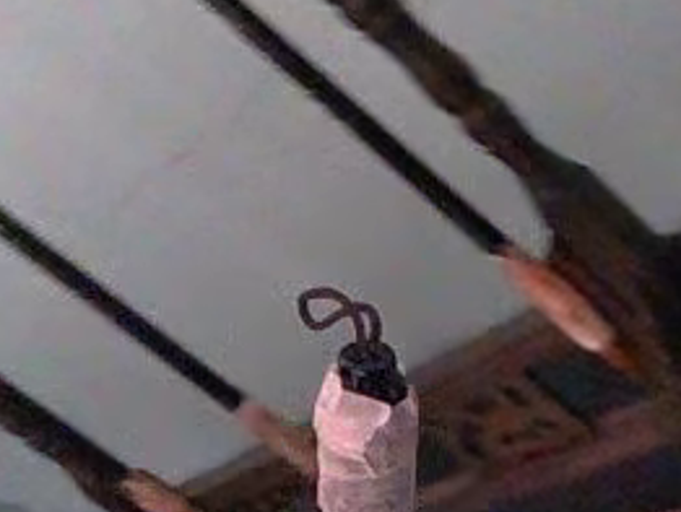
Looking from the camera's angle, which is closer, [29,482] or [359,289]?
[359,289]

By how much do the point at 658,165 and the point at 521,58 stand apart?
0.08 meters

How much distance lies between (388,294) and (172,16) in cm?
19.0

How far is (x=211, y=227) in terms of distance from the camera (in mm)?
557

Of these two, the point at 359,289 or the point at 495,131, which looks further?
the point at 359,289

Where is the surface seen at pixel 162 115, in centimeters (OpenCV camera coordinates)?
(-8.9, -7.1, 51.0)

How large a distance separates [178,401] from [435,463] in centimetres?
36.6

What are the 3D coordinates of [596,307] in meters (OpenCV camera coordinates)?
(0.066, 0.013, 0.267)

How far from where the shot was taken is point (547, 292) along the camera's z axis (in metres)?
0.26

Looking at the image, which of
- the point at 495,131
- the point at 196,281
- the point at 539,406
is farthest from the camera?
the point at 196,281

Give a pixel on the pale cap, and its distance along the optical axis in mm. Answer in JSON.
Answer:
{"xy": [367, 466], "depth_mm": 138}

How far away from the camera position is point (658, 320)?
0.26 metres

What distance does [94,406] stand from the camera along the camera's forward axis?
725 millimetres

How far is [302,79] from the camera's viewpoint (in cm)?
23.8

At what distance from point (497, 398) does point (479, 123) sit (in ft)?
0.34

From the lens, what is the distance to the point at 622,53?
41.5 centimetres

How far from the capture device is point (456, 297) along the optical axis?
541mm

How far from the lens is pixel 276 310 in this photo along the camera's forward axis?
59.2cm
